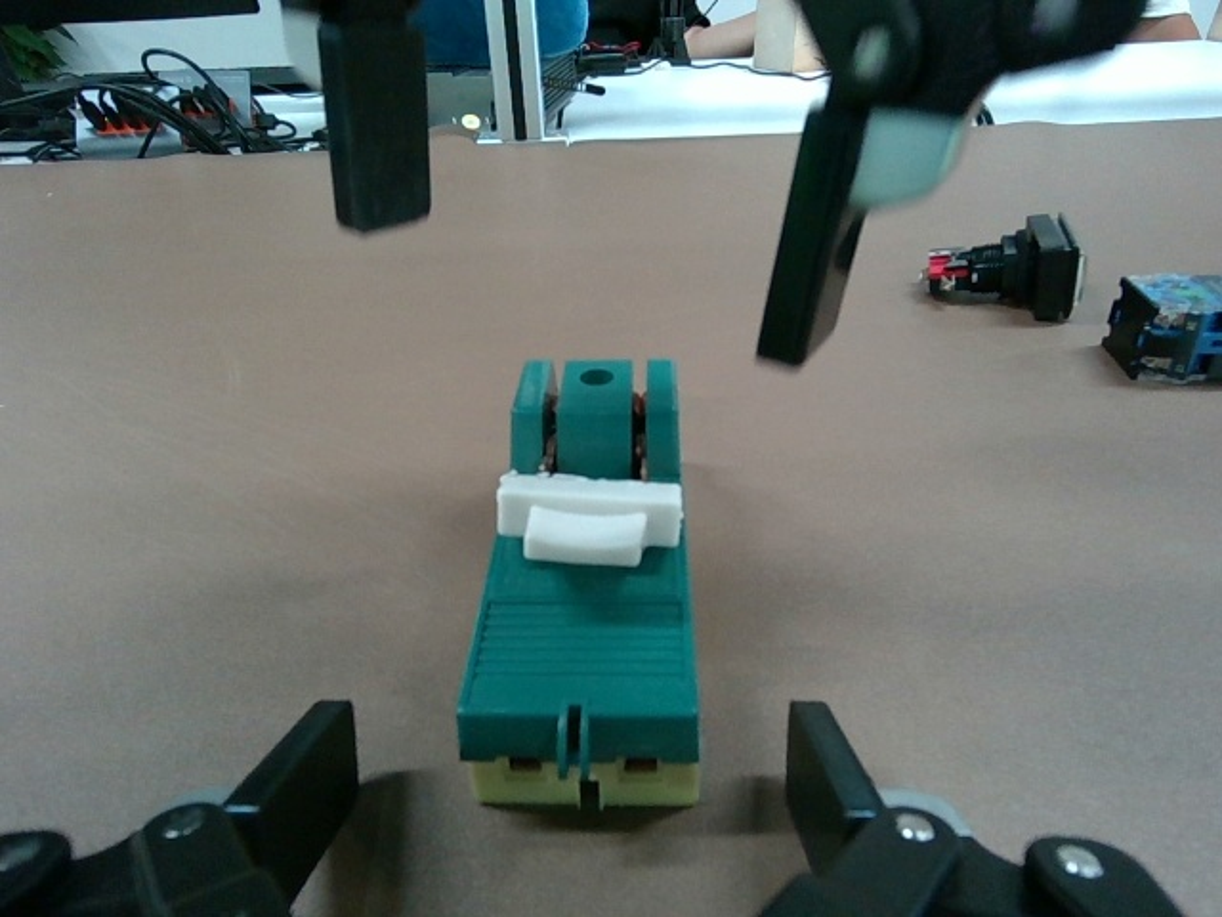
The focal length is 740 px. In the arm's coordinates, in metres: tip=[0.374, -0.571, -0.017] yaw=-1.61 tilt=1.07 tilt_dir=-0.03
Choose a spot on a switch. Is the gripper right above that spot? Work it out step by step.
Switch: at (583, 595)
Where the gripper would land: (570, 746)
Gap right in the picture ≈ 0.005 m
Gap up in the picture ≈ 0.008 m
Picture right, in the arm's axes = (cos(yaw), sin(yaw)) = (cos(-1.61), sin(-1.61)) = (-0.039, -0.999)
Picture up, in the arm's axes = (-sin(yaw), cos(yaw)) = (0.999, -0.039)
Move = gap right · picture right + gap up · picture up = 0.005 · (-0.039, -0.999) + 0.008 · (0.999, -0.039) = (0.008, -0.005) m
New position = tip + move = (0.374, -0.571) + (0.008, -0.005) = (0.382, -0.576) m
Length of the move = √(0.008² + (-0.005)²) = 0.009 m
Lined up (within 0.02 m)? 0.009 < 0.02, so yes
